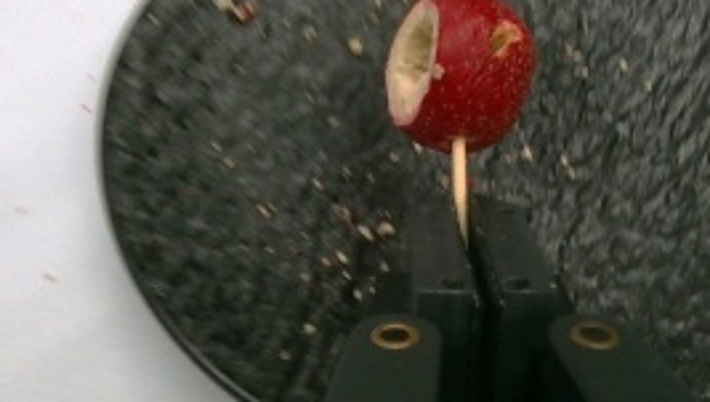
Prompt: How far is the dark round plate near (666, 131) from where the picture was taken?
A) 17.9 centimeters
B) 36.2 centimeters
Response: A

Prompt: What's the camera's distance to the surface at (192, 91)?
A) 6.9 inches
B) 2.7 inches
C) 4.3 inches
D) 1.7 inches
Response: A

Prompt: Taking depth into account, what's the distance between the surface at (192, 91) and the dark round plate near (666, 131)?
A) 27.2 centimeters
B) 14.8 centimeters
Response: B

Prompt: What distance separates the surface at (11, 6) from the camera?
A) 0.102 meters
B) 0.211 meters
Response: B

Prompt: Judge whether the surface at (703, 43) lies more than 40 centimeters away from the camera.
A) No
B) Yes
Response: A

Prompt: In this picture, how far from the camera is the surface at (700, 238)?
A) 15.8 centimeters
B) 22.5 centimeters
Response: A

